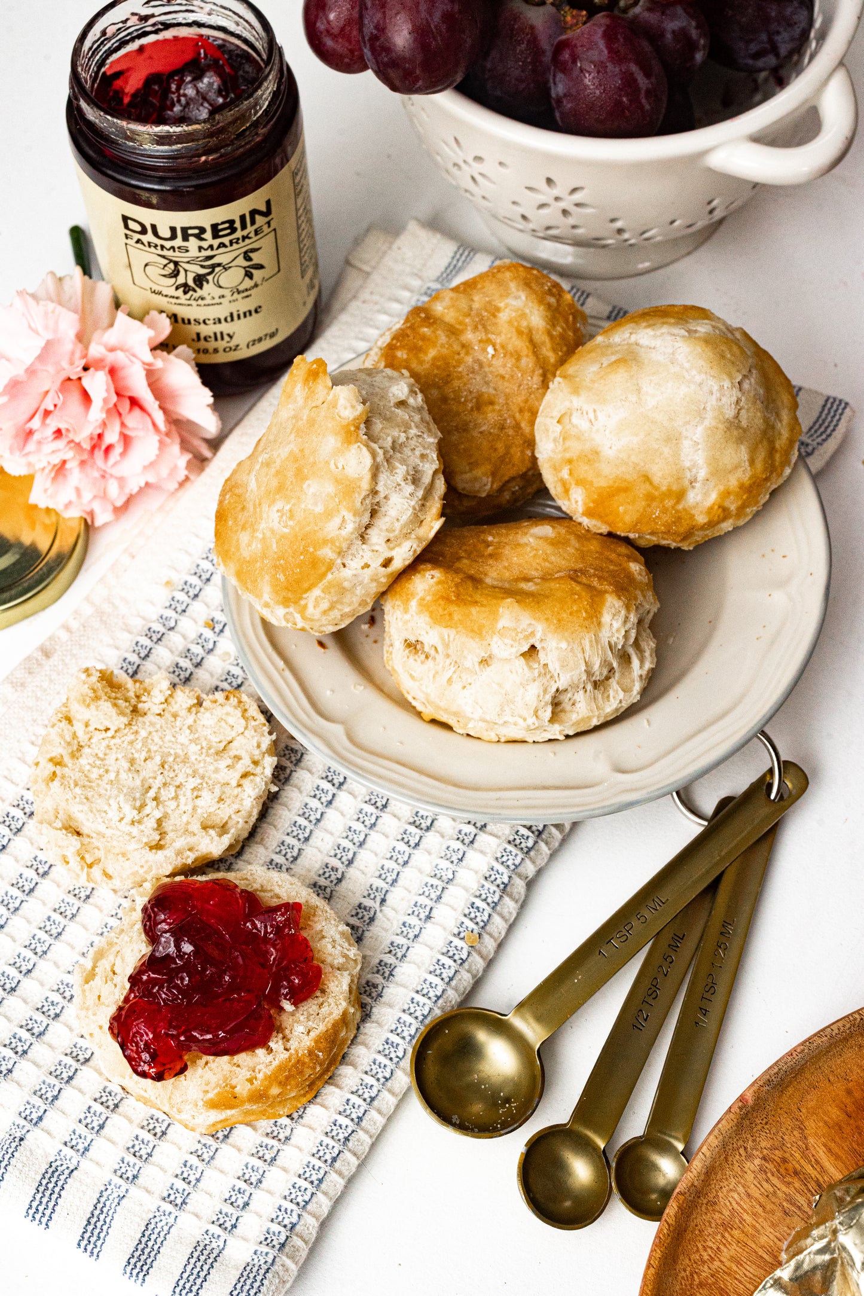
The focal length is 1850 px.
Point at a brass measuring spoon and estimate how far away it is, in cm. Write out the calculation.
Position in the image: (693, 1042)
Opposite edges: (635, 1213), (775, 825)
Size in pixels = sqrt((775 - 635)^2 + (1213 - 825)^2) = 412 px
True size: about 10.5 cm
Distance from the camera = focal length * true size / size in pixels = 1850 * 10.5 / 412 = 47.1 cm
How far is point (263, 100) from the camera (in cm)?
49.8
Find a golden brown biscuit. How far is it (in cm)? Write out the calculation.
Position in the image: (249, 1069)
Opposite edges: (91, 1041), (358, 1002)
Size in pixels = sqrt((358 - 91)^2 + (1041 - 1002)^2) = 270 px
True size: about 6.7 cm
Distance from the camera = focal length * true size / size in pixels = 1850 * 6.7 / 270 = 45.9 cm
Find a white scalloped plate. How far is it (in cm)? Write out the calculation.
Position in the image: (611, 765)
Opposite edges: (306, 744), (819, 625)
Size in pixels = sqrt((819 - 306)^2 + (744 - 625)^2) = 527 px
True size: about 13.7 cm
Distance from the camera = focal length * true size / size in pixels = 1850 * 13.7 / 527 = 48.1 cm
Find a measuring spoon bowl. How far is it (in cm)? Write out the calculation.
Position in the image: (477, 1072)
Opposite edges: (424, 1029), (530, 1115)
Size in pixels = sqrt((530 - 424)^2 + (1115 - 1029)^2) = 136 px
True size: about 3.5 cm
Distance from the camera = focal length * true size / size in pixels = 1850 * 3.5 / 136 = 47.6 cm
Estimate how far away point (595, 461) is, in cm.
47.3
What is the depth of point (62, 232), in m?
0.624
